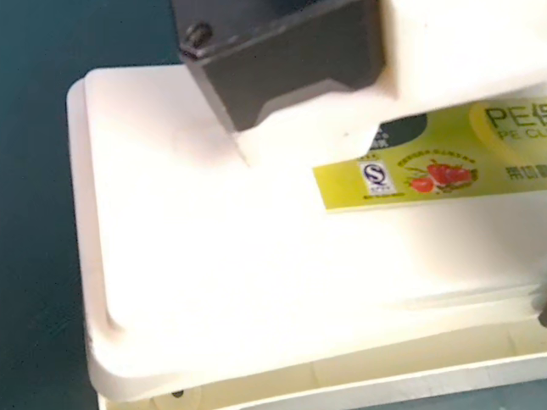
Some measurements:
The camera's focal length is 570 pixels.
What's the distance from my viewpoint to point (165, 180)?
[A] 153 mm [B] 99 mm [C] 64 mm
A
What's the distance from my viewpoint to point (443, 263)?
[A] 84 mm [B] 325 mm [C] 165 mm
C
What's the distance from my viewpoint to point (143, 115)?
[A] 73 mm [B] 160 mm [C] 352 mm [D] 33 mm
B
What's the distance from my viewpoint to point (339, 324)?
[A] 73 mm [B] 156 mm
B
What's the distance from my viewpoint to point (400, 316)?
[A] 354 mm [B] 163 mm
B
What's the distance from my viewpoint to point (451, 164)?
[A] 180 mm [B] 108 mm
A
